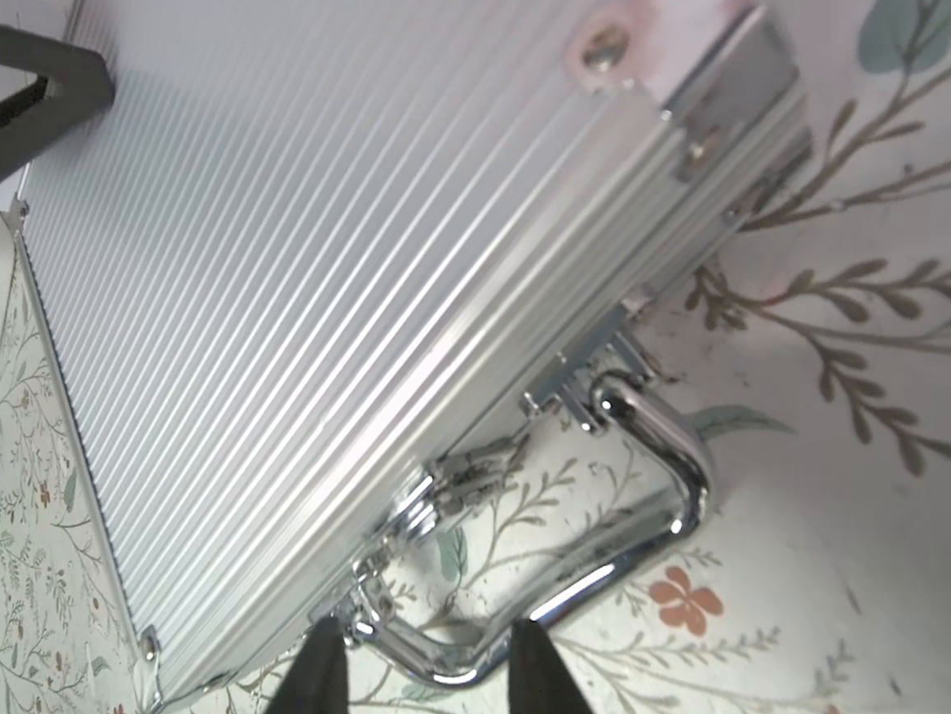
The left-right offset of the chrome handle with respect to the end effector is 0.05 m right.
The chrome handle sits 0.13 m from the camera.
